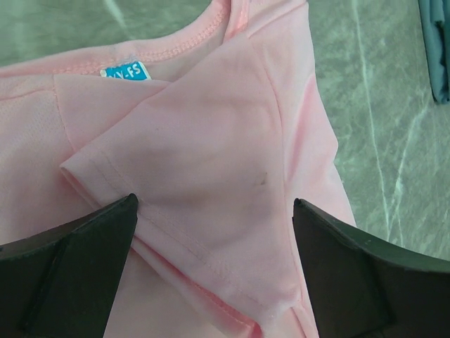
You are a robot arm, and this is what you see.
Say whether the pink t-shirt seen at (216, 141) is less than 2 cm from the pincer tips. no
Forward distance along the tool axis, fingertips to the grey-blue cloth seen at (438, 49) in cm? I'd say 21.5 cm.
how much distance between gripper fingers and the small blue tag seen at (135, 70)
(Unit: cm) That's about 8.4 cm.
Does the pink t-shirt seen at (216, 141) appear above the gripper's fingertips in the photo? Yes.
